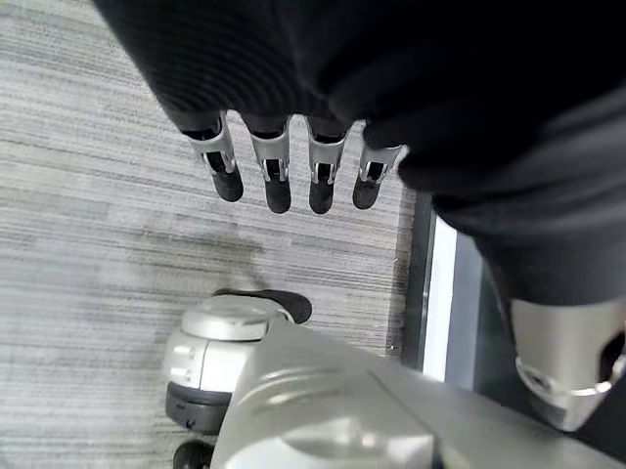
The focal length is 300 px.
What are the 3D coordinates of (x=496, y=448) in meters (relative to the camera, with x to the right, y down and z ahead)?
(0.048, 0.054, 0.084)

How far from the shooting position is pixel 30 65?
1.510 feet

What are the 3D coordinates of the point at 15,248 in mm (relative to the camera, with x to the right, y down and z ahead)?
(-460, -5, 461)

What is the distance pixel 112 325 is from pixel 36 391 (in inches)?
5.59

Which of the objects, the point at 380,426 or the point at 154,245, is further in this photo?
the point at 154,245

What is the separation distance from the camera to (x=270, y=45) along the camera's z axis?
61 mm

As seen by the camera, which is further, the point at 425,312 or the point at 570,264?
the point at 425,312

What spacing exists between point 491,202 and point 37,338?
636mm

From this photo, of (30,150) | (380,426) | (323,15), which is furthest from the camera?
(30,150)

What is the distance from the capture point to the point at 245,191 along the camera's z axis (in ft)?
1.75

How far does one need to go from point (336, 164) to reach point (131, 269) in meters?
0.46

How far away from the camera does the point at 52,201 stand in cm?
47.2

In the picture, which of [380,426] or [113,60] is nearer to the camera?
[380,426]

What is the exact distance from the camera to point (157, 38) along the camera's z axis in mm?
62

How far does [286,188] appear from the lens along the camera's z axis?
184 millimetres

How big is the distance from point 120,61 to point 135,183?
19.6cm

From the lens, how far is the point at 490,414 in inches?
4.05

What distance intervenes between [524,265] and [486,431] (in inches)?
2.28

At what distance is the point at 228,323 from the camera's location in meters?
0.23

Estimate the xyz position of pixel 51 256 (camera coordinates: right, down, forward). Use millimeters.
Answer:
(-414, 7, 474)

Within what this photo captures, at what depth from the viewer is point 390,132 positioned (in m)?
0.07

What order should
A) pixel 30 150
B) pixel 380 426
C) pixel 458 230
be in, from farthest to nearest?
pixel 30 150
pixel 380 426
pixel 458 230

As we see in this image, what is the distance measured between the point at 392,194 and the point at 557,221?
55.5 centimetres
